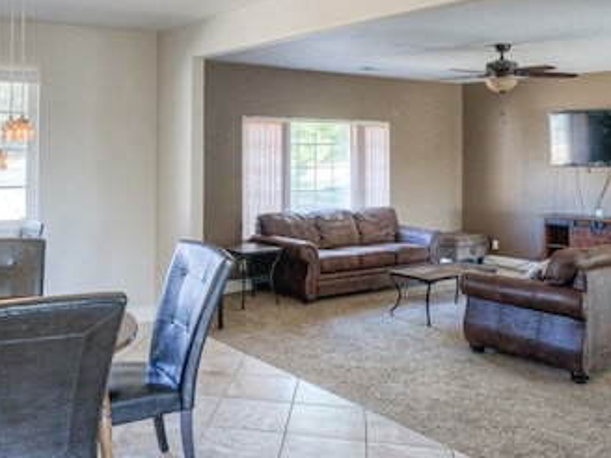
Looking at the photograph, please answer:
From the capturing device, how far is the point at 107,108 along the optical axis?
5289mm

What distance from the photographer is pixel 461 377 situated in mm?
4518

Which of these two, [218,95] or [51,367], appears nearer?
[51,367]

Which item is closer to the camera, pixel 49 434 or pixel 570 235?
pixel 49 434

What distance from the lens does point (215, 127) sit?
22.3 ft

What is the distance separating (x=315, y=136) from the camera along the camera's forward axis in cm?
795

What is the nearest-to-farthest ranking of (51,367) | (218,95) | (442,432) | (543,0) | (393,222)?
(51,367)
(442,432)
(543,0)
(218,95)
(393,222)

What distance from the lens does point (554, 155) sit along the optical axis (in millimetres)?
8265

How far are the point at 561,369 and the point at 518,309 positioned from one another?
0.48 metres

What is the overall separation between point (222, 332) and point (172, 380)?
2559 mm

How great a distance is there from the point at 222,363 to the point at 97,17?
2897mm

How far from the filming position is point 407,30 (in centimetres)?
530

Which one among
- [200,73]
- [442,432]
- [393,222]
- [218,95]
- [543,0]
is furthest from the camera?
[393,222]

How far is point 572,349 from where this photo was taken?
4.47m

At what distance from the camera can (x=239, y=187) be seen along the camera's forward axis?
7.07 metres

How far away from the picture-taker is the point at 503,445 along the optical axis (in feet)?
11.4

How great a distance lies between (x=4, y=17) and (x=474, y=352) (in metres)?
4.51

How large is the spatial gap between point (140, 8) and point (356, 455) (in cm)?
338

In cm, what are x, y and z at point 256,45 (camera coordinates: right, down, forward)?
(-38, -137, 455)

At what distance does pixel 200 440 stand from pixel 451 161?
281 inches

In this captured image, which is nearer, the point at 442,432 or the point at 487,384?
the point at 442,432

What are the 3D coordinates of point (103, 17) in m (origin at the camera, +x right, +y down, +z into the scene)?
(-1.64, -1.71, 4.77)

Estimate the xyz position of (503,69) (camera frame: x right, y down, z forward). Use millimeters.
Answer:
(1800, -1480, 5900)
